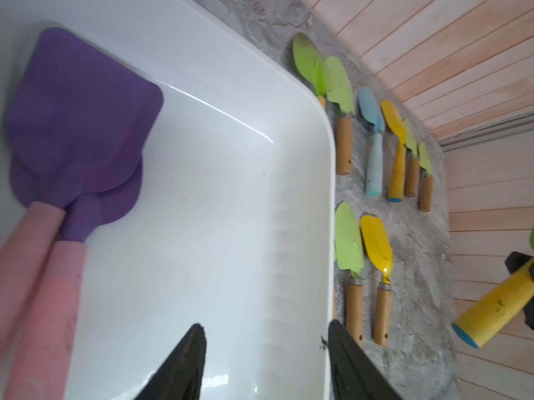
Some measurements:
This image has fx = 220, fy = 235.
(1) Is the purple shovel at (84, 107) sitting left or right of the fingertips?
Solution: Left
(2) Can you tell me how I should move the hand, sideways, vertically and forward or back, to get to the handle at (44, 352)? No need to be exact.
Solution: Left by 12 centimeters / down by 3 centimeters / forward by 1 centimeter
(3) How far do the fingertips need to slide left or right to match up with the yellow shovel at (373, 231)? No need to be exact.
Solution: Right by 17 centimeters
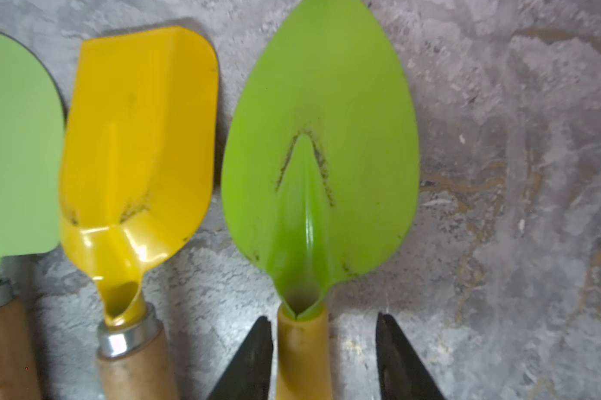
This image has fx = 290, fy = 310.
(4) Is the yellow shovel at (138, 161) sitting left or right of the fingertips?
Solution: Left
(5) Can you tell me how I should move the hand, sideways, vertically and forward or back, to get to the green shovel at (322, 144)? No need to be exact.
Solution: Left by 0 centimeters / up by 5 centimeters / forward by 2 centimeters
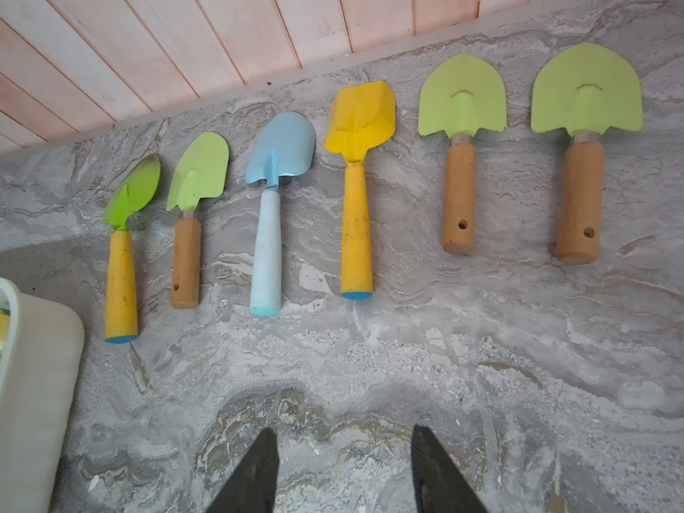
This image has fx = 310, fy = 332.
(6) Is the green shovel at (586, 86) sitting left or right of the fingertips?
Solution: Right
(7) Can you tell me how I should move the hand, sideways, vertically and forward or back, to get to the yellow shovel at (363, 111)? No need to be exact.
Solution: Right by 1 centimeter / up by 8 centimeters / forward by 24 centimeters
